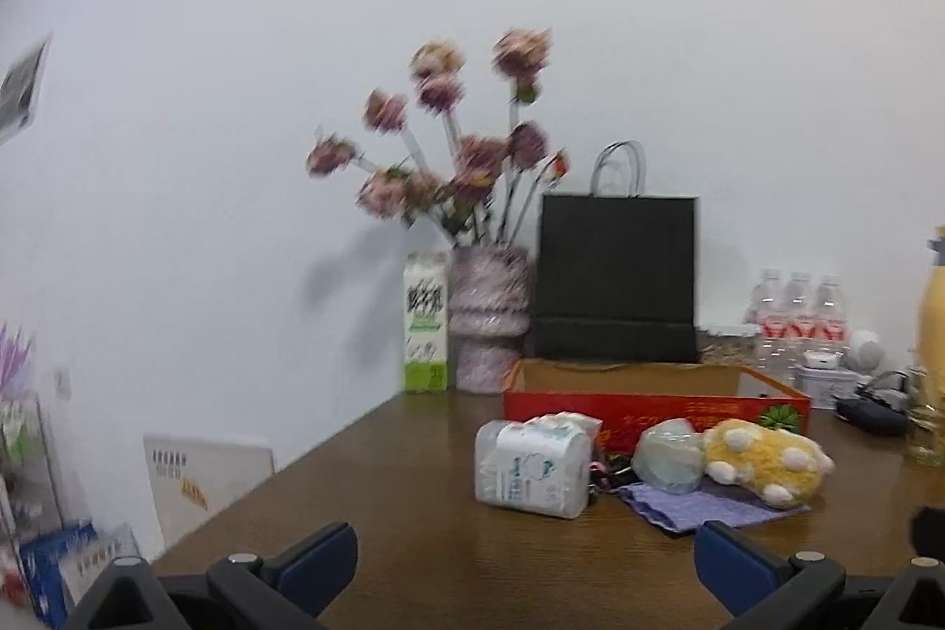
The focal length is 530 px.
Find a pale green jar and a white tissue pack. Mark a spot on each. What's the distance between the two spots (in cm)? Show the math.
Pale green jar: at (666, 463), depth ≈ 42.2 cm
White tissue pack: at (532, 478), depth ≈ 39.4 cm
Difference across the image ≈ 11.0 cm
Depth difference = 42.2 − 39.4 = 2.8 cm
Distance = √(difference across the image² + depth difference²) = √(11.0² + 2.8²) = 11.4 cm
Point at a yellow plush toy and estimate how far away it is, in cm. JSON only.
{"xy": [766, 463], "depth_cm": 39.3}
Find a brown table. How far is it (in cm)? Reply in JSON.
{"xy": [426, 580], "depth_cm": 31.4}
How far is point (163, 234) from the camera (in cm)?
98.2
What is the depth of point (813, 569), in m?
0.088
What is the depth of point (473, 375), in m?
0.859
